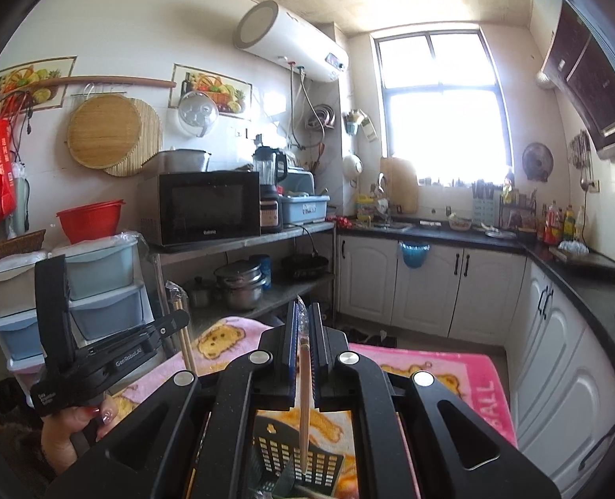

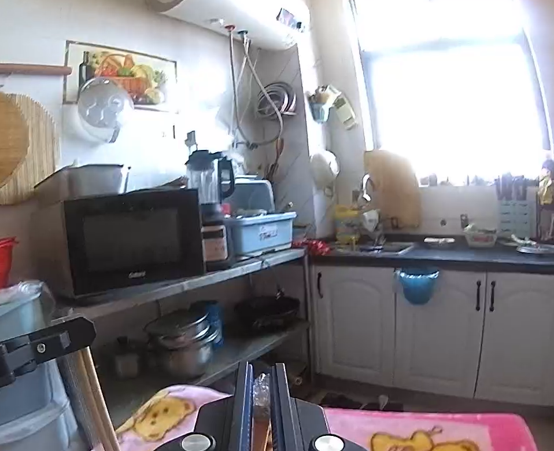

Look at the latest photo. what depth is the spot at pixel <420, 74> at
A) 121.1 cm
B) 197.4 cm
B) 197.4 cm
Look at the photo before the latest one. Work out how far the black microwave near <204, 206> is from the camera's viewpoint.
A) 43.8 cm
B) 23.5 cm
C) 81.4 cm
C) 81.4 cm
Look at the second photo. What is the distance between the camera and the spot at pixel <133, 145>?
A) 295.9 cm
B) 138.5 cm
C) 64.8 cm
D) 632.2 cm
B) 138.5 cm
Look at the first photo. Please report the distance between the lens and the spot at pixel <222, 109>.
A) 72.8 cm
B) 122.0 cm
B) 122.0 cm
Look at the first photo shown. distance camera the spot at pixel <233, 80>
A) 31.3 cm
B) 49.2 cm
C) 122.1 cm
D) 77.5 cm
C) 122.1 cm
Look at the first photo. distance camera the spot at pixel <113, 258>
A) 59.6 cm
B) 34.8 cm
A) 59.6 cm
